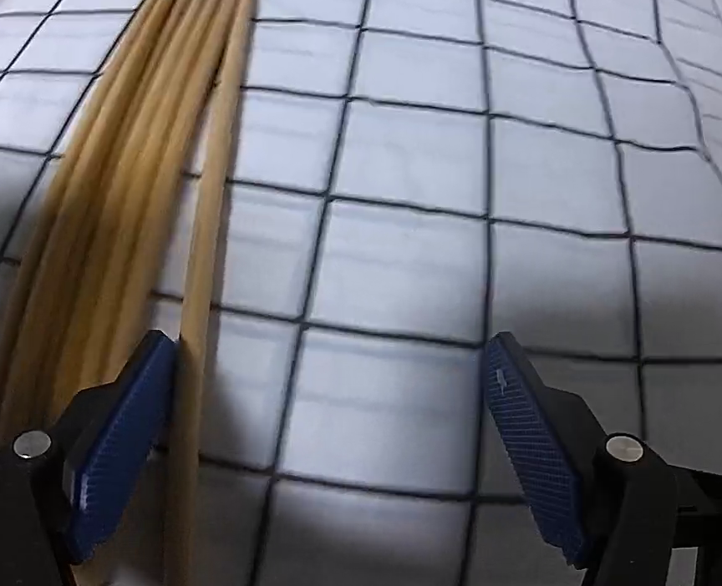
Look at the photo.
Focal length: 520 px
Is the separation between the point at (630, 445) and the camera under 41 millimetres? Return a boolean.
false
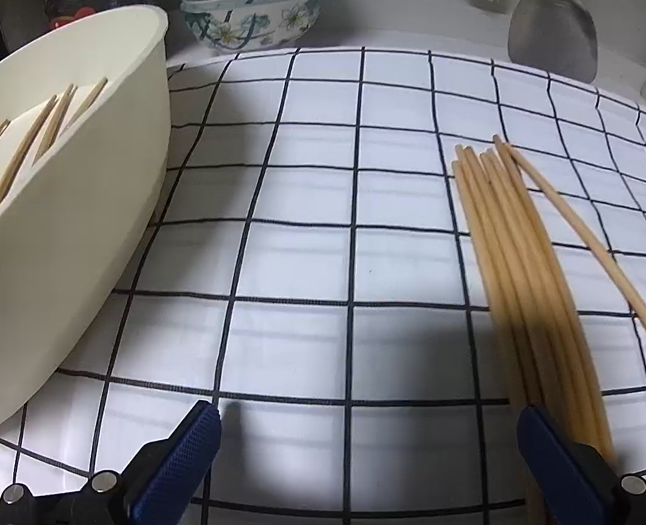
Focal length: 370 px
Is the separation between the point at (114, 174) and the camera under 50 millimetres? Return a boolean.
false
